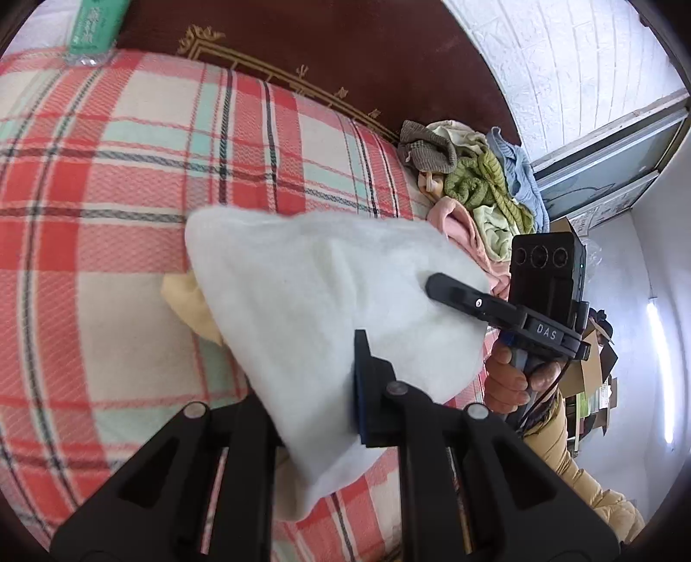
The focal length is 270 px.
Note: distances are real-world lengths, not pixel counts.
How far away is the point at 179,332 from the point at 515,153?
563mm

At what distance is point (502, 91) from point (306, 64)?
14.97 inches

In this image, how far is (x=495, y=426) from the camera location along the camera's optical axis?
0.055 m

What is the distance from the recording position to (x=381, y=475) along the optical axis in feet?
0.650

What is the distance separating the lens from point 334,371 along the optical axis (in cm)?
9.0

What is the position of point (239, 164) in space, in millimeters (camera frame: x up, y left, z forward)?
(92, 82, 205)

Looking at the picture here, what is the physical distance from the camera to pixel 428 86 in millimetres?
322

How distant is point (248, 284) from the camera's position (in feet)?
0.336

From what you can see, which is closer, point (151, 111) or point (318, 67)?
point (151, 111)

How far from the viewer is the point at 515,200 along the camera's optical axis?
42.7cm

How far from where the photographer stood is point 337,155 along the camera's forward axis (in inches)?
11.98

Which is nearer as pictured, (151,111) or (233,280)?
(233,280)

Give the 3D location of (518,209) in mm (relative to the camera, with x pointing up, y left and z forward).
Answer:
(134, -386, 452)

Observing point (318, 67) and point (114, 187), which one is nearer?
point (114, 187)

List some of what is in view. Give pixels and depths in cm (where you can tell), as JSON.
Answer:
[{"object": "plaid bedspread", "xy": [108, 182]}, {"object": "white garment", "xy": [311, 294]}, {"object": "dark brown headboard", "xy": [367, 56], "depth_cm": 26.3}]

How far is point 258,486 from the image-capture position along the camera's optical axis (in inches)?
1.64

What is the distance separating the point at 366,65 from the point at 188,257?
0.327m

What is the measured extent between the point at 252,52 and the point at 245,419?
35.0 cm
